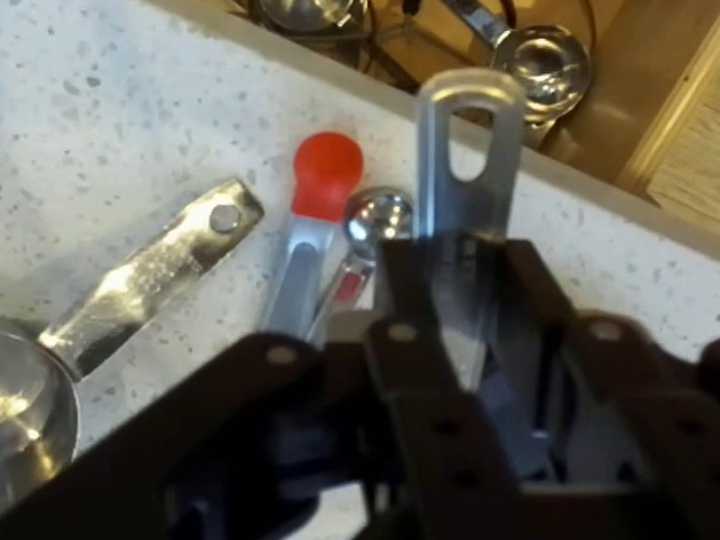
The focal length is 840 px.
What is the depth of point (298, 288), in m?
0.248
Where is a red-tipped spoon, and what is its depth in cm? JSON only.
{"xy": [326, 172], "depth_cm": 22.9}
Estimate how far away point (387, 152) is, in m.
0.236
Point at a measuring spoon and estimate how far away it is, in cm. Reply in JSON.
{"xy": [463, 203], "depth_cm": 17.2}
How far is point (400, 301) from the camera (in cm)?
14.3
